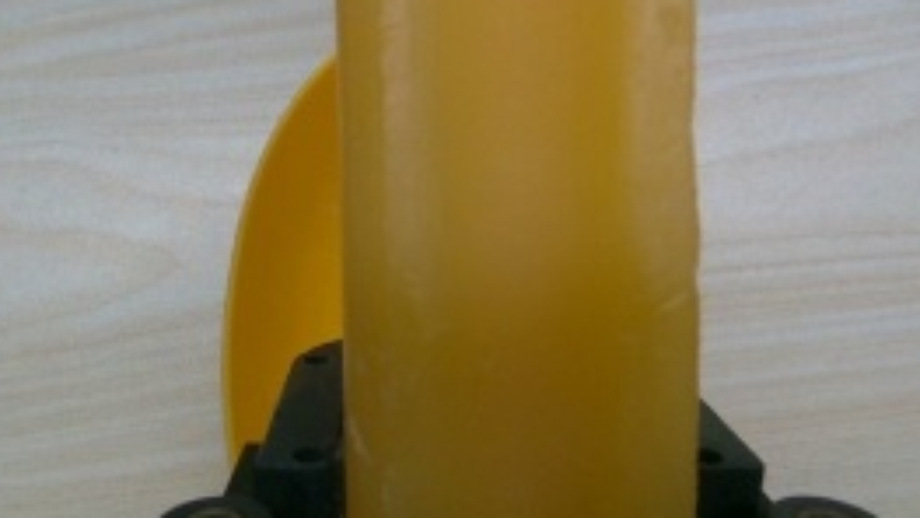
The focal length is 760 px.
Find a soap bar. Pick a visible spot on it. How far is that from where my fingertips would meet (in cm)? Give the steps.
Where the fingertips would meet: pixel (477, 397), depth ≈ 11.4 cm
Soap bar: pixel (512, 26), depth ≈ 6.0 cm
Forward = object depth − fingertip depth = 6.0 − 11.4 = -5.4 cm
Right of the fingertips ≈ -0.2 cm
Down from the fingertips ≈ -3.3 cm
Straight-line distance = √(forward² + right² + down²) = √((-5.4)² + (-0.2)² + (-3.3)²) = 6.3 cm
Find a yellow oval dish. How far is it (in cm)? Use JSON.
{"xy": [281, 320], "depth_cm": 14.6}
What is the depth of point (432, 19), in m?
0.061
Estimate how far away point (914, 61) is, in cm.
19.3
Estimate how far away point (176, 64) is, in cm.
19.2
